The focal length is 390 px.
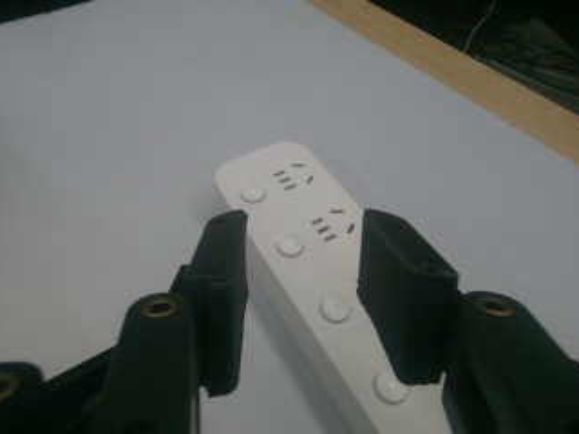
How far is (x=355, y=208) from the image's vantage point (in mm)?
233

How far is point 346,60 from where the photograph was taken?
383 mm

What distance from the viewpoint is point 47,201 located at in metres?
0.253

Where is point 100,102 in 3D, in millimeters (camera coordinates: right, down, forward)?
(-159, -97, 318)

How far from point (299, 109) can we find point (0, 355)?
0.267 m

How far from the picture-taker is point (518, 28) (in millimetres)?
1927

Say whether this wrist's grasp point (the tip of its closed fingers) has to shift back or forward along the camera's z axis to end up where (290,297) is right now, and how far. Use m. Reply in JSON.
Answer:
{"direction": "forward", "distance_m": 0.083}

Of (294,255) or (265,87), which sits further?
(265,87)

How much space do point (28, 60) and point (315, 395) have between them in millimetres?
375

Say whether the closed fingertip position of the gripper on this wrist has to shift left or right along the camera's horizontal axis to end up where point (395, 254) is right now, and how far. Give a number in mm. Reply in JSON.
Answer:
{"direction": "right", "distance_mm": 21}

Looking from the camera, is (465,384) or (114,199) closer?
(465,384)

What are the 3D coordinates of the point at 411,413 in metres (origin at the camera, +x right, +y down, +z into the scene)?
(0.051, 0.083, 0.169)

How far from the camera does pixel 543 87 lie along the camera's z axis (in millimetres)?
1666

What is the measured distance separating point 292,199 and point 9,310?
0.171m

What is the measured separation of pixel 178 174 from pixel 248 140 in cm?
6.3

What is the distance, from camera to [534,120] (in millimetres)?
373

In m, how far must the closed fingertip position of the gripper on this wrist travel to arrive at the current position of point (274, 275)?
0.095

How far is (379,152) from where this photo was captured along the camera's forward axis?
31.0cm

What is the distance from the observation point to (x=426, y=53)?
1.392 ft

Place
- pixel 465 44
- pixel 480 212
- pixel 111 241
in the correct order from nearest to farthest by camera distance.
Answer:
pixel 111 241 < pixel 480 212 < pixel 465 44

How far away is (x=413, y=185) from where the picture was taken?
0.960ft

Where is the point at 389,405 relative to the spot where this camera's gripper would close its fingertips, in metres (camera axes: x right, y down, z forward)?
(0.042, 0.074, 0.057)

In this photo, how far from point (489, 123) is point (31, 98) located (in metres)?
0.385

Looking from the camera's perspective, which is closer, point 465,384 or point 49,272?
point 465,384

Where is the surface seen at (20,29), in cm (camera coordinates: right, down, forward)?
(-26.9, -18.8, 37.2)

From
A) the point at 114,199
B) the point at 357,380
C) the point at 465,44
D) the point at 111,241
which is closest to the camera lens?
the point at 357,380

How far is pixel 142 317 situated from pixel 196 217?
19.8 centimetres
